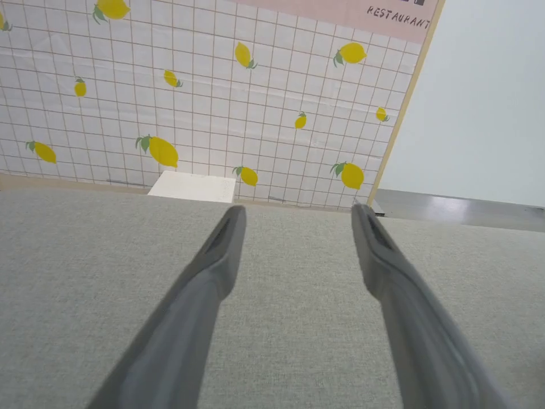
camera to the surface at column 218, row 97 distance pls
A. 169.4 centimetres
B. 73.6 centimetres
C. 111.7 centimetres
B
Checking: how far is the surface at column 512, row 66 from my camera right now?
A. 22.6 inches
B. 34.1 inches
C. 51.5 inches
B
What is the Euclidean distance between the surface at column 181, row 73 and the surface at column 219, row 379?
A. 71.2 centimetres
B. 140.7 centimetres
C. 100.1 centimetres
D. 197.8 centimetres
A
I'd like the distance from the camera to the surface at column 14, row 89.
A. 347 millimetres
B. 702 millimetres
B
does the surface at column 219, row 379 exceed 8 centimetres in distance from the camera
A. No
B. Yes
B
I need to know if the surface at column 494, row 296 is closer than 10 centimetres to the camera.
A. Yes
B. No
B
